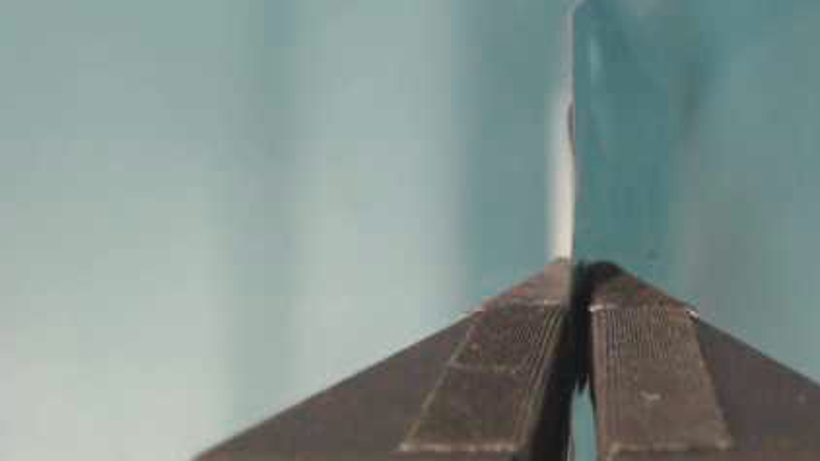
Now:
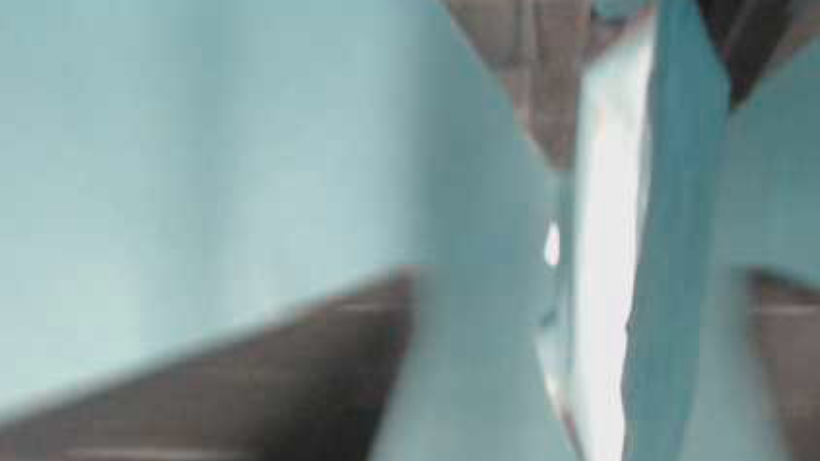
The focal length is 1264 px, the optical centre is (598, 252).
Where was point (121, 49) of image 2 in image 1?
out of view
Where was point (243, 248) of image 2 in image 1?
[306, 167]
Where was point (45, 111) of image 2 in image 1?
[128, 40]
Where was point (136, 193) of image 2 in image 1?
[209, 116]
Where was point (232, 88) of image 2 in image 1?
[295, 14]
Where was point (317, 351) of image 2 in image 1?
on the gripper
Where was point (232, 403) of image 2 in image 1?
on the gripper
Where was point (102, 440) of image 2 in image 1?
on the gripper
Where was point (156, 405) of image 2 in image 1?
on the gripper
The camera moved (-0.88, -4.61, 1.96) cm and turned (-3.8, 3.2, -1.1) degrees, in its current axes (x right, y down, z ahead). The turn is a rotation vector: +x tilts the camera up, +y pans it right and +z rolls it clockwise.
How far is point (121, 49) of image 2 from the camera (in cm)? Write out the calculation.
Same point in image 1: out of view, so can't triangulate
Depth: about 29.4 cm
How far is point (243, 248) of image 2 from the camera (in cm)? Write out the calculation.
Same point in image 1: (306, 167)
Lens distortion: small
With the camera's turn undone = (306, 167) rotated by (3.8, -3.2, 1.1) degrees = (231, 74)
Shift in y = 74 - 248 = -174 px
Pixels from centre = 74 - 252 = -178 px
Depth = (focal length * move down - pixels from centre * move ahead) / shift = (1264 * (-4.61) - (-178) * 1.96) / (-174) = (-5827.04 - (-348.88)) / (-174) = -5478.16 / (-174) = 31.5 cm
